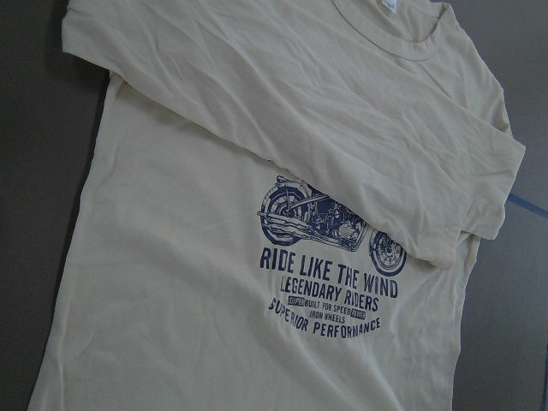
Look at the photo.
pixel 192,140 further than 70 centimeters from cam
No.
How far does the camera sit from pixel 521,396?
Relative to the camera, pixel 521,396 sits at a depth of 50.4 centimeters.
Out of pixel 363,90 and pixel 234,237, which is closer in?
Of pixel 363,90 and pixel 234,237, the camera is closer to pixel 234,237.
Camera-to-pixel 239,327 range?
The distance from the camera to pixel 239,327 is 30.0 centimeters.
How far off is pixel 40,44 from whoever took this picture?
In this image, the depth of pixel 40,44 is roughly 24.0 centimeters.
